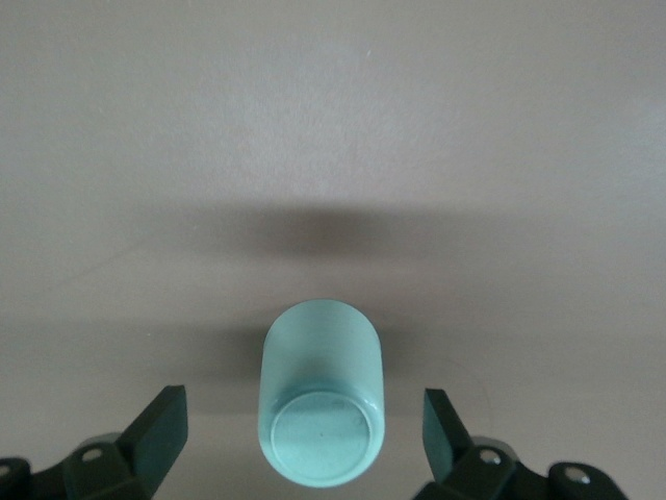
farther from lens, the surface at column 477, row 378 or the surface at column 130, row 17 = the surface at column 477, row 378
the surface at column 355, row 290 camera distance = 25.0 cm
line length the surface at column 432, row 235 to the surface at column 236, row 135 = 13.0 cm
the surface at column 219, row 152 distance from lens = 23.3 cm
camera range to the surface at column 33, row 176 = 23.2 cm
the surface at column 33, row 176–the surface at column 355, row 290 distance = 20.0 cm
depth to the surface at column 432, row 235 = 24.6 cm
